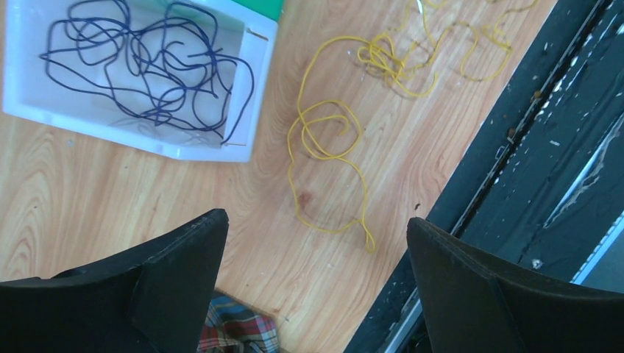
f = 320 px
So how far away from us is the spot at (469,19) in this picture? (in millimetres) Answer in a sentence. The z-distance from the camera to the spot at (469,19) is 273 mm.
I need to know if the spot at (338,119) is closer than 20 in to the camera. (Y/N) Y
